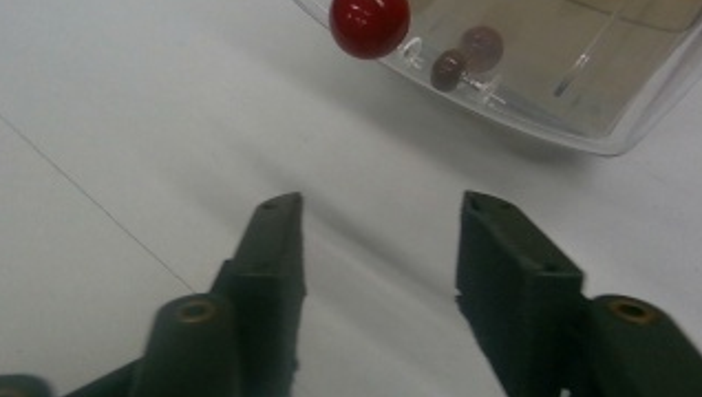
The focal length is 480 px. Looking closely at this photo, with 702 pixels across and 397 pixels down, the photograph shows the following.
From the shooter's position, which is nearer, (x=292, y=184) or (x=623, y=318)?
(x=623, y=318)

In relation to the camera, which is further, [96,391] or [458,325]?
[458,325]

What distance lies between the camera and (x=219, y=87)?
254 millimetres

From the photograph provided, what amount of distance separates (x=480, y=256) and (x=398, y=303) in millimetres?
111

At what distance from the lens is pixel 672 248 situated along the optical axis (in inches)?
8.12

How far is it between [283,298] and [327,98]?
0.19 metres

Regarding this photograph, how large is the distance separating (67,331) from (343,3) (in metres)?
0.18

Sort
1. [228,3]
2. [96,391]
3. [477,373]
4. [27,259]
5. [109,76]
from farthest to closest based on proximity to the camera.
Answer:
[228,3], [109,76], [27,259], [477,373], [96,391]

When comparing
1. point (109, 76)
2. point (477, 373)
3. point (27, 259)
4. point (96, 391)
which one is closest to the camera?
point (96, 391)

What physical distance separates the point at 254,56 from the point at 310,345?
159 millimetres

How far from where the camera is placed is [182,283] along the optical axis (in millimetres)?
204

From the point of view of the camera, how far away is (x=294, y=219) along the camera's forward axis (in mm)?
95

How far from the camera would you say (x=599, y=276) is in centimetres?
20.1

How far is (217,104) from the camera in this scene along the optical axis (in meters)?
0.25

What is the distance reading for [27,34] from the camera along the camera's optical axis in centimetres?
27.8

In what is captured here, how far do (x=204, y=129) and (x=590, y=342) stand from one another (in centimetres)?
21.2

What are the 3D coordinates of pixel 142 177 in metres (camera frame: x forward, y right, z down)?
(0.230, -0.101, -0.010)

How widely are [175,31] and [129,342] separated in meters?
0.18

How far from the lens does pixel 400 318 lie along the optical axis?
0.20 meters

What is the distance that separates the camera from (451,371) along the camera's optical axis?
0.607 feet

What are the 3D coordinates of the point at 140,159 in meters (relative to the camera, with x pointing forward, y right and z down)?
(0.234, -0.104, -0.019)

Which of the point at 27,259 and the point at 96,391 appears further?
the point at 27,259

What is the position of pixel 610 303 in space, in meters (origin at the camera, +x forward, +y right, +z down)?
(0.071, 0.038, 0.015)
